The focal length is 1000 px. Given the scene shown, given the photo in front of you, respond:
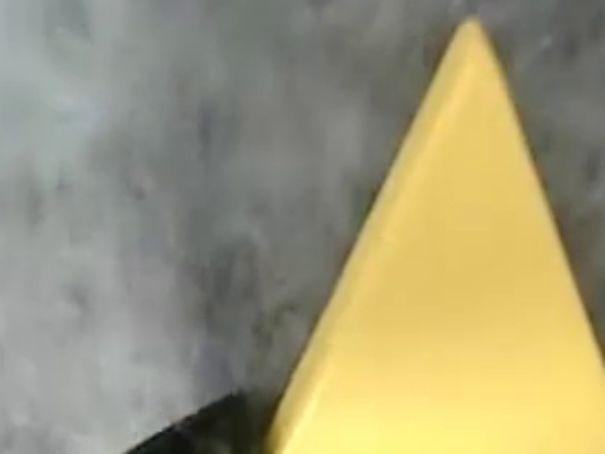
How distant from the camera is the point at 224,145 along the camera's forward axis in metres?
0.099

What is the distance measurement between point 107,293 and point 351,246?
27 millimetres

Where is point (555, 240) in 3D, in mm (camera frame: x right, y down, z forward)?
(25, 1, 99)

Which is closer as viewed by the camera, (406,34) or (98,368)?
(406,34)

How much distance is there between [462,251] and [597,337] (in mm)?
20

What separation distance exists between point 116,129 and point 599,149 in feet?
0.154

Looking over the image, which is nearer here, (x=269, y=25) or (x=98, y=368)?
(x=269, y=25)

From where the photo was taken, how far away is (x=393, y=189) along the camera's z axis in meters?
0.099

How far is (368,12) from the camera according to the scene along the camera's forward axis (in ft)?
0.301

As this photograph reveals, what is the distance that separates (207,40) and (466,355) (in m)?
0.041

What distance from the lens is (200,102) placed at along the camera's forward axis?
97mm

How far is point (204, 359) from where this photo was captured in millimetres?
112

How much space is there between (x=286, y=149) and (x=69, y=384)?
39 mm

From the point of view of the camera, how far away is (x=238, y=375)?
0.370ft

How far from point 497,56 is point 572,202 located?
0.058ft

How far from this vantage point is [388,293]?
101 millimetres

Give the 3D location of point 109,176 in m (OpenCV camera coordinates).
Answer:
(-0.019, -0.005, 0.101)

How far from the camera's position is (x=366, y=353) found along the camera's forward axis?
0.341ft

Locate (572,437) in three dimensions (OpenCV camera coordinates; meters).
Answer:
(0.029, 0.023, 0.108)

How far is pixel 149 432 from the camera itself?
11.8 cm
